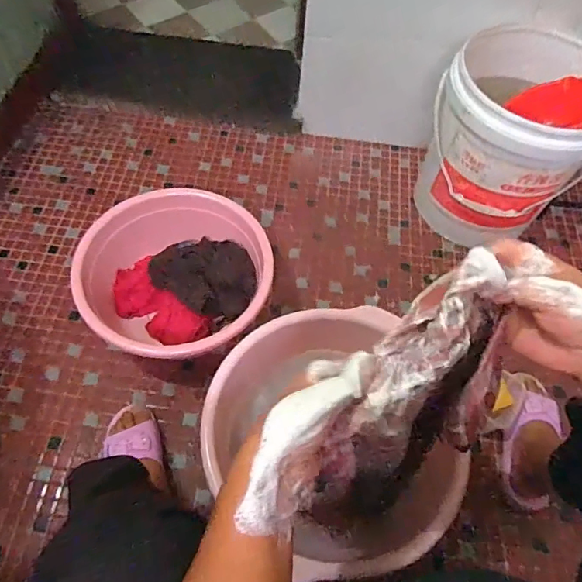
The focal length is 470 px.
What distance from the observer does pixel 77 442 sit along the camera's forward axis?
80.9 centimetres

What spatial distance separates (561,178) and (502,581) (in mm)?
691

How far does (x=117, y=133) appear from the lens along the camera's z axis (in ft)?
3.879

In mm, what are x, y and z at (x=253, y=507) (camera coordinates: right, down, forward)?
(-26, 146, 317)

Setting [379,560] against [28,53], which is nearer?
[379,560]

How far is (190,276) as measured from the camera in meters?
0.907

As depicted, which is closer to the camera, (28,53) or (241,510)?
(241,510)

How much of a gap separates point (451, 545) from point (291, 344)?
1.351 ft

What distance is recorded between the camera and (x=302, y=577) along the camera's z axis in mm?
561

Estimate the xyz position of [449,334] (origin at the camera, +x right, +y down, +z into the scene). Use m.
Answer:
(0.116, 0.032, 0.350)

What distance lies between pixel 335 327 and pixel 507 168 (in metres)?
0.460

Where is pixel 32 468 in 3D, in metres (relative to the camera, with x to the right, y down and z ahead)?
(-0.435, 0.298, 0.777)

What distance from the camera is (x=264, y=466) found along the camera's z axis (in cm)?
33.0

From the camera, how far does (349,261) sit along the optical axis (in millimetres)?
1049

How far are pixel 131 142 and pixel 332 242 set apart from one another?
56.6 cm

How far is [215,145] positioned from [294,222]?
30.6 centimetres

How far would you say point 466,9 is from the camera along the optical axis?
98.7 centimetres

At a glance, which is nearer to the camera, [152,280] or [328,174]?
[152,280]

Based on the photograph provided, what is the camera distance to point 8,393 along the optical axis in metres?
0.817

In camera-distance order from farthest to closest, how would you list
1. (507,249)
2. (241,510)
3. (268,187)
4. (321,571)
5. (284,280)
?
(268,187) → (284,280) → (321,571) → (507,249) → (241,510)

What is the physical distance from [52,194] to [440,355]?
40.16 inches

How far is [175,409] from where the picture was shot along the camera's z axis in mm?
851

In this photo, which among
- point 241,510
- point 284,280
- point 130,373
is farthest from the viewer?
point 284,280
